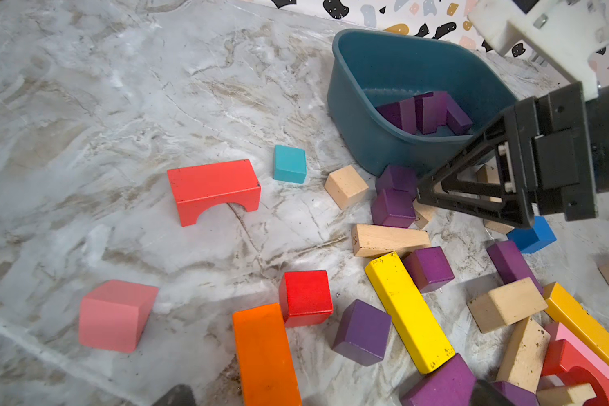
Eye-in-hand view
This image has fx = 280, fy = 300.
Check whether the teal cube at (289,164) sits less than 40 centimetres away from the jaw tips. yes
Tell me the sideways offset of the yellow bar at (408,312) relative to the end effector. Roughly 5.7 centimetres right for the yellow bar at (408,312).
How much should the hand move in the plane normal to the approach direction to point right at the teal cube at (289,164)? In the gripper's frame, pointing the fingers straight at the teal cube at (289,164) calls for a shift of 3.9 centimetres left and 3.1 centimetres up.
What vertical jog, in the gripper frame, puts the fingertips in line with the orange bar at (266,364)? The up/down move of the end effector in its own frame that lines it up with the orange bar at (266,364) is 4.2 centimetres down.
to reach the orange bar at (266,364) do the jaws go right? no
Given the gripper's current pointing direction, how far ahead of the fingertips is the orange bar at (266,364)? Close to 4.6 centimetres.
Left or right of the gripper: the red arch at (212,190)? Hmm, left.
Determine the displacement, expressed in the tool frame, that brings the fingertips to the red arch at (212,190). Using the gripper's own axes, the move from the fingertips to the red arch at (212,190) is 8.5 centimetres left, 2.8 centimetres up and 12.4 centimetres forward.
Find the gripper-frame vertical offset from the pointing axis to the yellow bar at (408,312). In the gripper frame, the vertical correction needed to align with the yellow bar at (408,312) is 5.8 centimetres down.
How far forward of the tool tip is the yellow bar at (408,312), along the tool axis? 10.3 centimetres forward.
